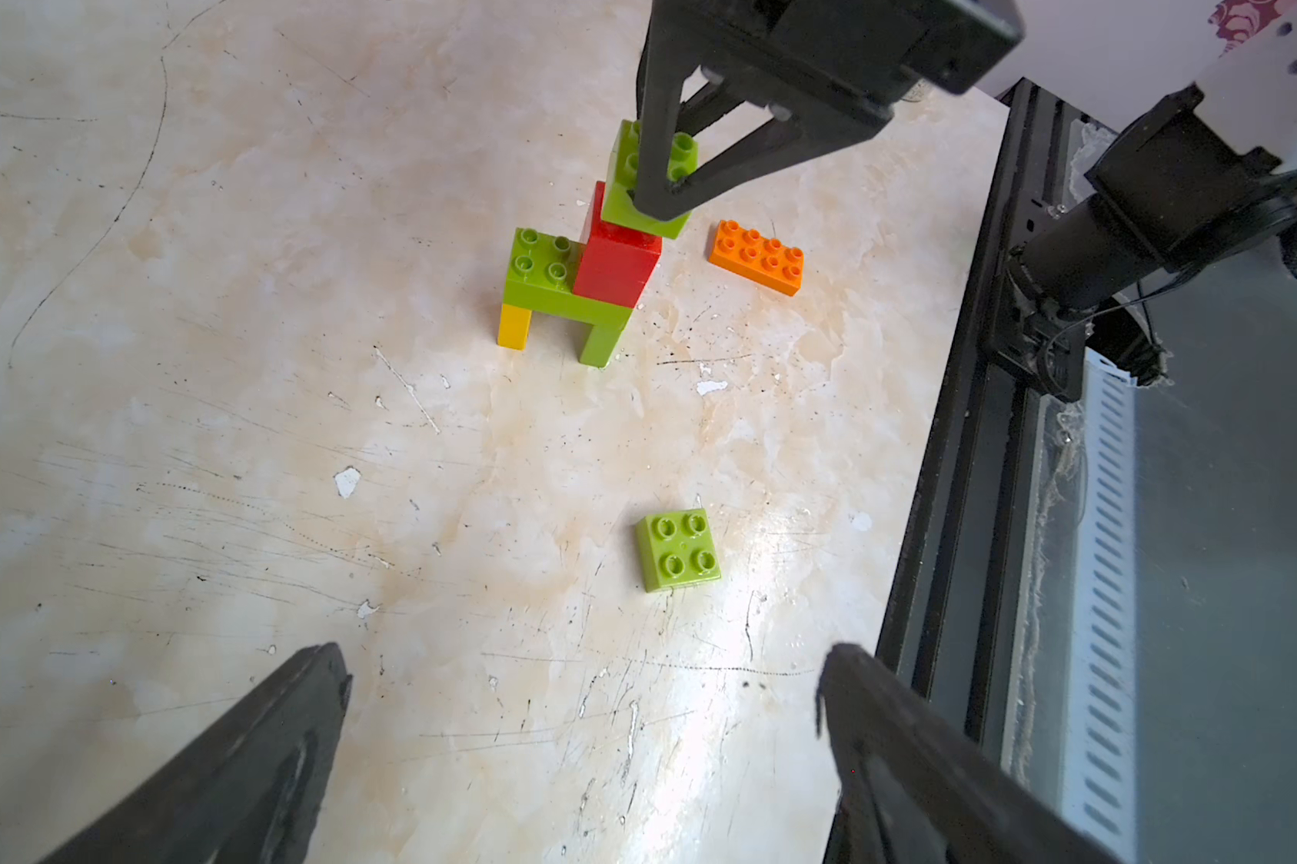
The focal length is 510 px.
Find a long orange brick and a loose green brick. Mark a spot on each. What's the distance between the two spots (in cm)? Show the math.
Long orange brick: pixel (756, 256), depth ≈ 34.5 cm
Loose green brick: pixel (679, 550), depth ≈ 24.2 cm
Offset in the image plane ≈ 17.0 cm
Depth offset = 34.5 - 24.2 = 10.3 cm
Straight-line distance = sqrt(offset in the image plane^2 + depth offset^2) = sqrt(17.0^2 + 10.3^2) = 19.9 cm
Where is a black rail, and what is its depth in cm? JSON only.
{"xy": [948, 502], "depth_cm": 30.8}
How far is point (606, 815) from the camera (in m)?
0.209
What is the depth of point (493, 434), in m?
0.268
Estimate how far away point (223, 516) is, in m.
0.227
